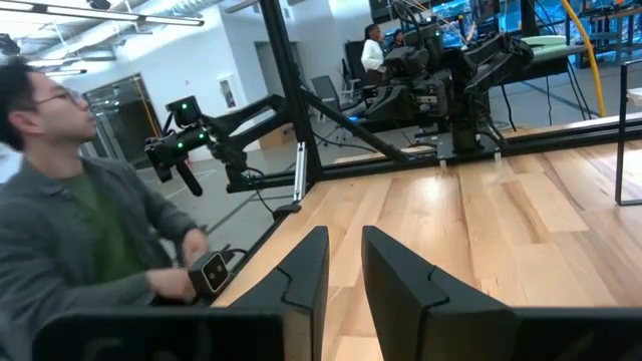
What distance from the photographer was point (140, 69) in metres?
4.752

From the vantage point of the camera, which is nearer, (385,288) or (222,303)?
(385,288)

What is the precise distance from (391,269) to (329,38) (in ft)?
17.178

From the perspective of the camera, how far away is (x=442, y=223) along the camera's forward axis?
0.497 meters

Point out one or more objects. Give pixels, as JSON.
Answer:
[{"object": "person", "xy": [81, 231]}]

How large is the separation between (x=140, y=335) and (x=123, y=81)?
18.715ft

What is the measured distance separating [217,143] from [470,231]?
633mm

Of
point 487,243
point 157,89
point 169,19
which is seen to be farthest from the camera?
point 157,89

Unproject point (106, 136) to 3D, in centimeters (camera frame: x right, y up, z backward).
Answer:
(-319.4, 69.8, -489.7)

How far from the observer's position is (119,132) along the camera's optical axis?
193.40 inches

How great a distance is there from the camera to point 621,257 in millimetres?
342

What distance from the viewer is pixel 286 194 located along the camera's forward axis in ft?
2.720

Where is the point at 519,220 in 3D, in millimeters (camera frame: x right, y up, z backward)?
(280, -52, -452)

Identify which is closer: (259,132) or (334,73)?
(259,132)

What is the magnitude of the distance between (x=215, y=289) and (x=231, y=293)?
0.023 meters

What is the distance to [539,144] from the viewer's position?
26.37 inches

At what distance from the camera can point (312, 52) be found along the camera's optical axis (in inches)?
192.01

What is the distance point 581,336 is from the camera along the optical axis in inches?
1.46
